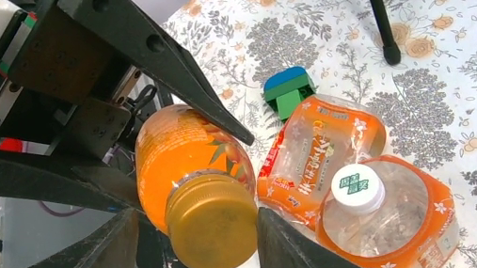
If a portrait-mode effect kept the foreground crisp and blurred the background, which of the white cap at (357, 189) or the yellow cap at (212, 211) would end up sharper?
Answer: The yellow cap.
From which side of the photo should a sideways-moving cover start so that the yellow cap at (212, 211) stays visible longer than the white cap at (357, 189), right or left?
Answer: Right.
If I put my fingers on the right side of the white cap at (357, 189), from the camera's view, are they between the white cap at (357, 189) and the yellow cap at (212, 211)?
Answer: No.
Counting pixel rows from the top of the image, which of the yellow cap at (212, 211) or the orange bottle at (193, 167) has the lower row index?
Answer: The orange bottle.
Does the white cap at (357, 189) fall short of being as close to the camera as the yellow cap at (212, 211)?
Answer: Yes.
